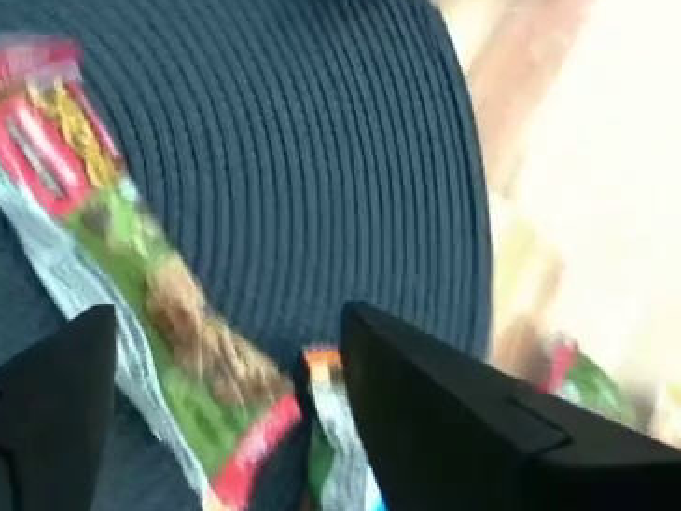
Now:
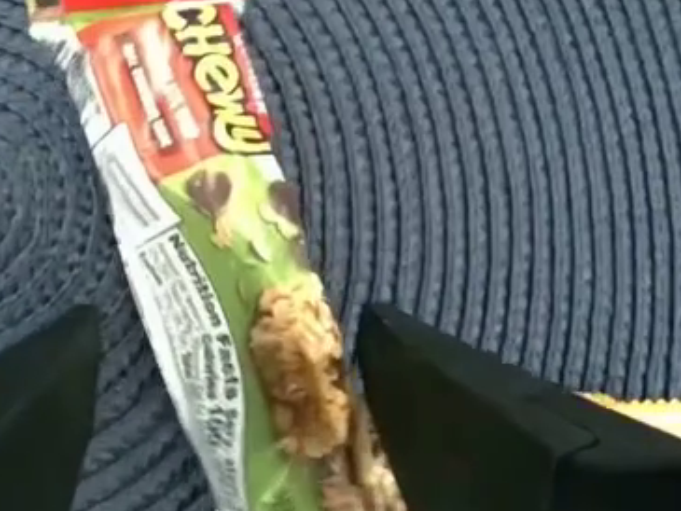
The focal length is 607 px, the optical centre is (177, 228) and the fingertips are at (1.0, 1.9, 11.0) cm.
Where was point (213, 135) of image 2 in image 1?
[88, 179]
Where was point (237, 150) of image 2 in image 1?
[105, 185]
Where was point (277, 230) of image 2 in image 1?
[145, 234]
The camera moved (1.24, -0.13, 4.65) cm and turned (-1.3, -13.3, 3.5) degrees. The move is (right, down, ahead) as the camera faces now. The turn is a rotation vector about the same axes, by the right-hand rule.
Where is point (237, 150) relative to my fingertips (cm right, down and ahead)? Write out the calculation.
Match in image 1: (105, 185)
Lens distortion: small
With the camera's turn undone = (105, 185) rotated by (1.3, 13.3, -3.5) degrees = (244, 171)
Disparity in y = 171 - 150 = 21 px
Pixels from centre = 171 - 228 = -57 px
Depth = (focal length · move down - pixels from centre · move ahead) / disparity = (607 · (-0.13) - (-57) · 4.65) / 21 = (-78.91 - (-265.05)) / 21 = 186.14 / 21 = 8.9 cm
Right of the camera = (x - centre x) · depth / focal length = (237 - 177) · 8.9 / 607 = 0.9 cm
Down from the camera = (y - centre y) · depth / focal length = (150 - 228) · 8.9 / 607 = -1.1 cm
From the fingertips = (right, down, depth) - fingertips = (0.9, -1.1, 8.9) - (1.0, 1.9, 11.0) = (-0.1, -3.0, -2.1) cm
Would closing now pinch that exact spot? no
